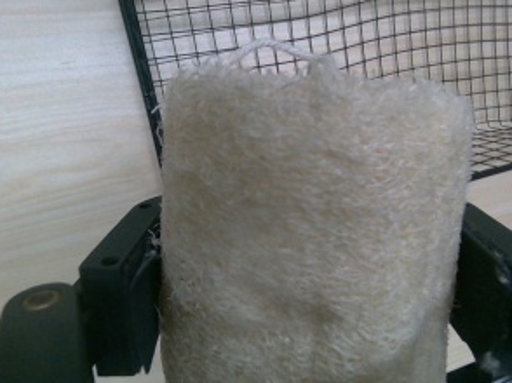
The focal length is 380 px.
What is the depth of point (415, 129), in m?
0.06
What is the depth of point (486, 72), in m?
0.30
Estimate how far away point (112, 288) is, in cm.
6.6
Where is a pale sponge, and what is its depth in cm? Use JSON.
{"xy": [312, 248], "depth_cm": 6.4}
